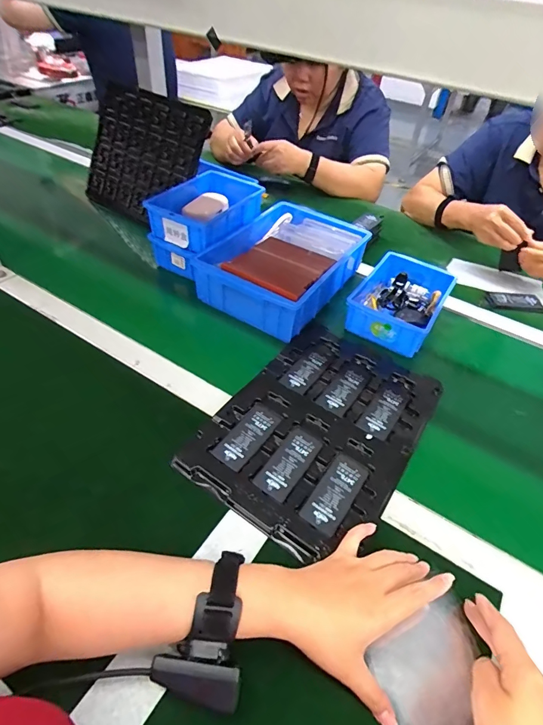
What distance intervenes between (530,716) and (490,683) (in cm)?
2.8

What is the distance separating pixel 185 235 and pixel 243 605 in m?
0.563

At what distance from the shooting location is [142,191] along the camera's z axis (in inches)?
33.57

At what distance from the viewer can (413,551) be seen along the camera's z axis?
1.339 feet

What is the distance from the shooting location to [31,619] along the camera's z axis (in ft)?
0.925

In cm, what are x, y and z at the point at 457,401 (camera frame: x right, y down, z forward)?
(28.7, 5.9, 59.6)

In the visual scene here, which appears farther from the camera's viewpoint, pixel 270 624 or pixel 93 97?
pixel 93 97

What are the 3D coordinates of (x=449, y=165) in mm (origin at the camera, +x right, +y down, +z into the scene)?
(438, -485, 956)

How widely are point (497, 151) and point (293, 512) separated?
0.964 m

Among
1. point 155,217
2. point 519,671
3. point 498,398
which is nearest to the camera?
point 519,671

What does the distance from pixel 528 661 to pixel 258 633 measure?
202 mm

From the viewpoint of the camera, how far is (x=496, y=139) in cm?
90.0

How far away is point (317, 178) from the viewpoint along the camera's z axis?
101.9 cm

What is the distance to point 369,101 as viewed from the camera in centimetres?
104.2

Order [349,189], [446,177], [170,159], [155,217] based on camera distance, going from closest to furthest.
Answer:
[155,217] → [170,159] → [446,177] → [349,189]

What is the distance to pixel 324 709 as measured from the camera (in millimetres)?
316

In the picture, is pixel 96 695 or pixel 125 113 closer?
pixel 96 695

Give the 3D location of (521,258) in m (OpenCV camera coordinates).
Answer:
(0.497, -0.206, 0.770)

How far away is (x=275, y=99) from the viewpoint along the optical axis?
45.99 inches

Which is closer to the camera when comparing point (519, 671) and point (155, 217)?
point (519, 671)

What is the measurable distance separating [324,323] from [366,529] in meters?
0.388

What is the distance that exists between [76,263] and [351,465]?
1147mm

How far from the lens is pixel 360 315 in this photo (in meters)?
0.630
